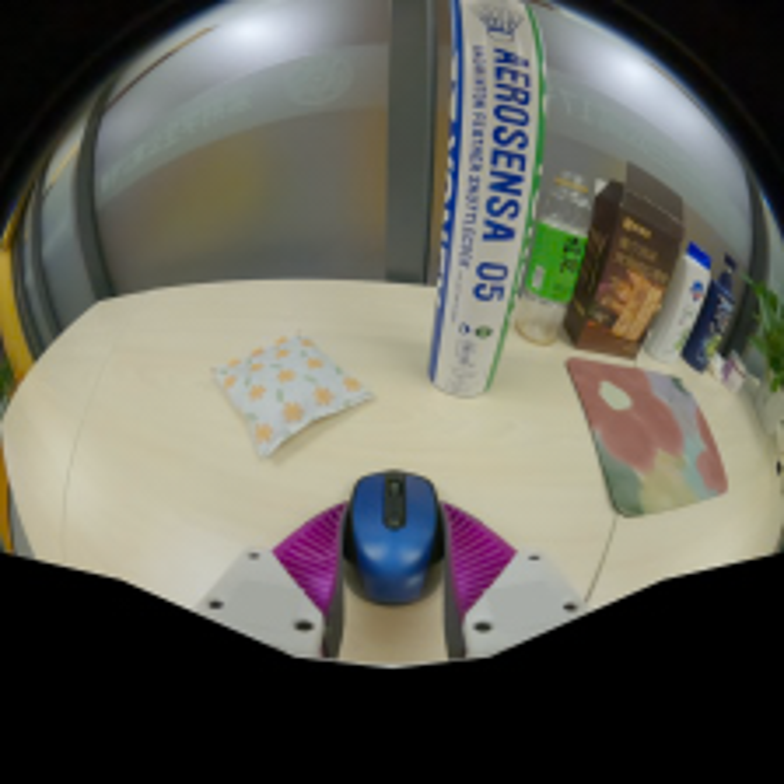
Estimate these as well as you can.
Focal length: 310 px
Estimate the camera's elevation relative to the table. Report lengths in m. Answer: 0.198
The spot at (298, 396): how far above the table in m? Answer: 0.025
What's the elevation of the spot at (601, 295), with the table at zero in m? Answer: 0.083
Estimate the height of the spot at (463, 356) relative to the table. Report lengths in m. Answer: 0.046
